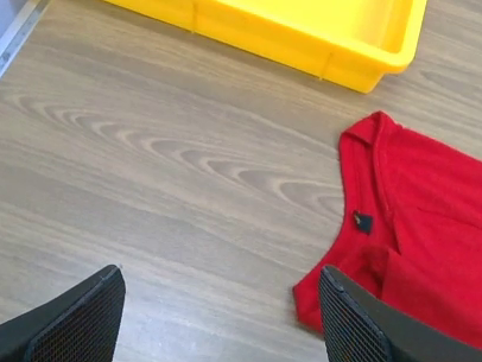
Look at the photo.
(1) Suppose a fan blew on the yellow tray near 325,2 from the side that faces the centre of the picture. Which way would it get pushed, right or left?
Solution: right
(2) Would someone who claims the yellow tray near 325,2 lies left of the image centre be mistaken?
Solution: yes
